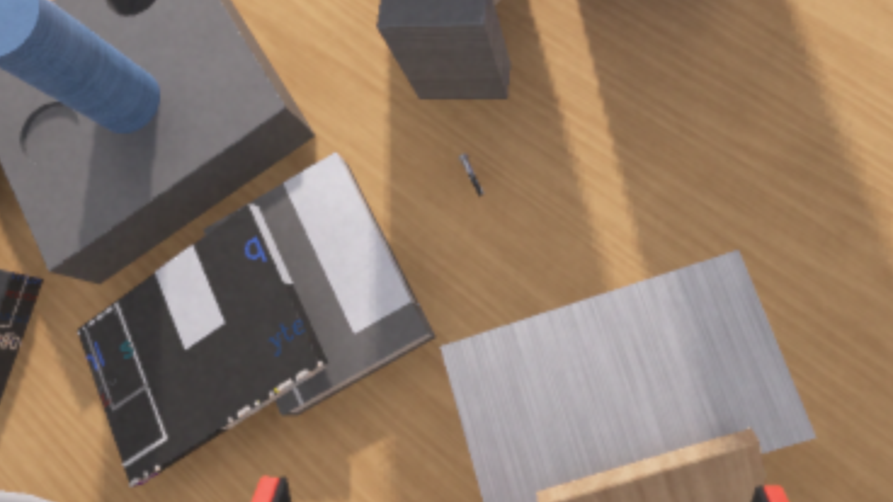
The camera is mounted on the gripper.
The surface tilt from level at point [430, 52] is 90°.
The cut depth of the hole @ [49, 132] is 0.3 cm.
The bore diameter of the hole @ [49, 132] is 2.9 cm.
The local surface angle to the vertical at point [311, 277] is 90°.
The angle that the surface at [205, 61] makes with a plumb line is 90°.
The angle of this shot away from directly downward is 19°.
